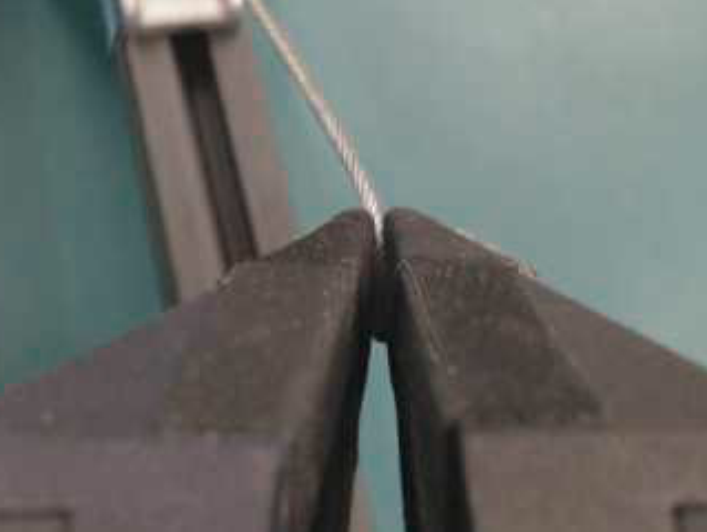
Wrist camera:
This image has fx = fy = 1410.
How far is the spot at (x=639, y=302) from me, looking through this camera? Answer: 25.3 centimetres from the camera.
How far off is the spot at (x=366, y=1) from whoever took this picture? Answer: Close to 27.8 centimetres.
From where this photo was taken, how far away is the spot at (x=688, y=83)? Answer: 27.9 centimetres or so.
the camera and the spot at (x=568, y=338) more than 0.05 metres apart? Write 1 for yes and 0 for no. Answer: 1
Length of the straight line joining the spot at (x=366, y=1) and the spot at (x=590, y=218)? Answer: It's about 6.2 centimetres.
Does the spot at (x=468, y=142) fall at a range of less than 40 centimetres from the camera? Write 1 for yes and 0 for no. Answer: 1
